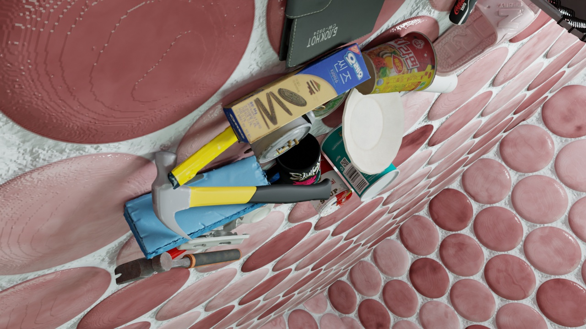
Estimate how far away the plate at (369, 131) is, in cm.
79.1
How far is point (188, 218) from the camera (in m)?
0.65
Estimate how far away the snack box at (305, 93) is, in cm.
58.7
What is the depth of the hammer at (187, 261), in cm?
84.6
